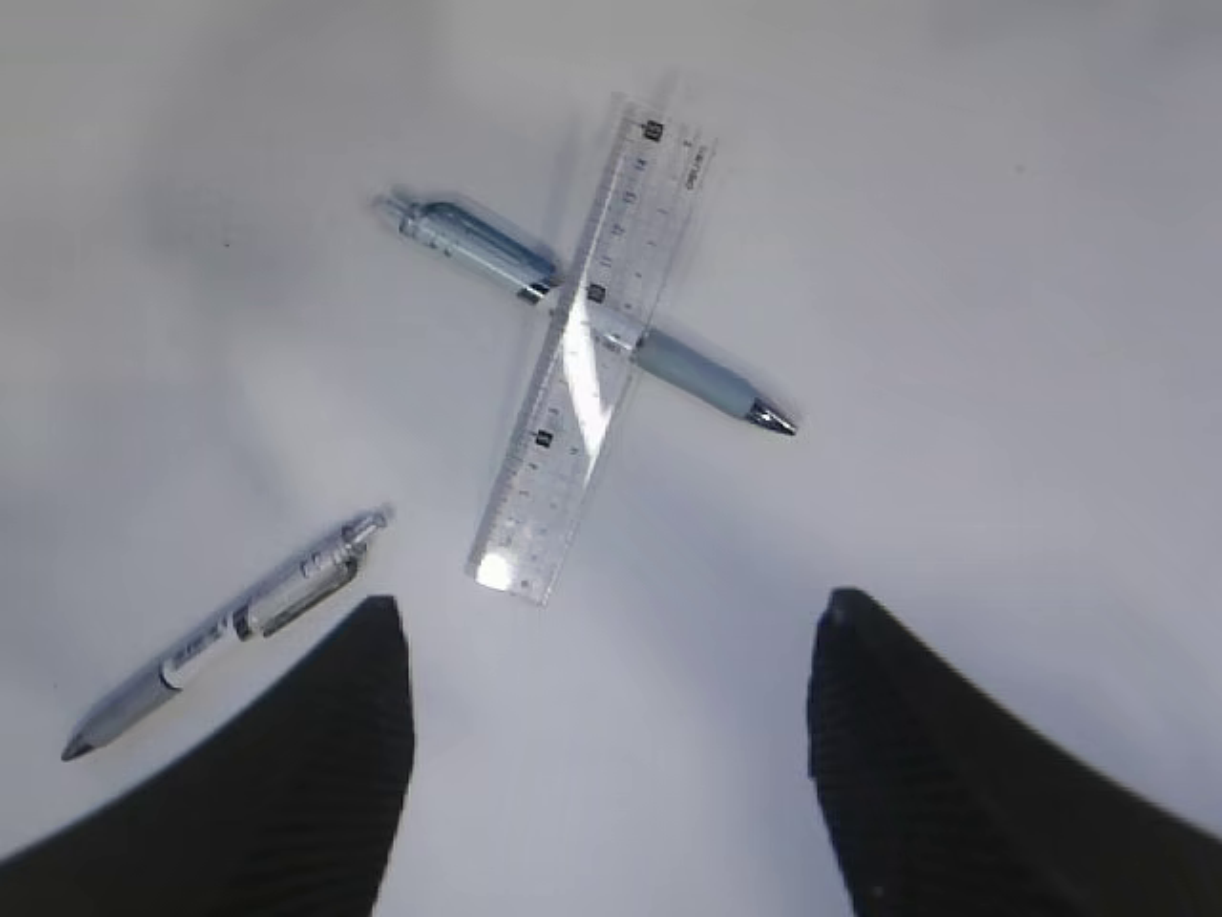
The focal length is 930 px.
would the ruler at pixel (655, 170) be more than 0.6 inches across Yes.
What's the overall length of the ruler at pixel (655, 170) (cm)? 16.0 centimeters.
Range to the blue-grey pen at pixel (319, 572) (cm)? 31.3 centimeters.
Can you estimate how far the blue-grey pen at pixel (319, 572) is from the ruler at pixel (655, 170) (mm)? 170 millimeters.
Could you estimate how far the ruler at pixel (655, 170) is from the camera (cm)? 28.8 centimeters.
